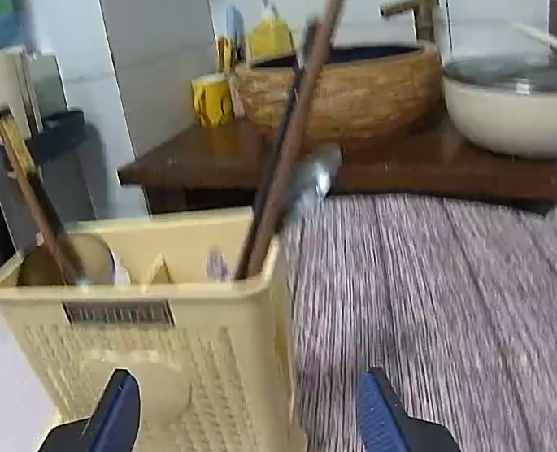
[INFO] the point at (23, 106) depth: 78.5cm
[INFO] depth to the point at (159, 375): 21.6cm
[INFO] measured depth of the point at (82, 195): 107.0cm
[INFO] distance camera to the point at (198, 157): 91.7cm
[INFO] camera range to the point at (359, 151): 79.1cm
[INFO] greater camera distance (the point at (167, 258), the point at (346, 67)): the point at (346, 67)
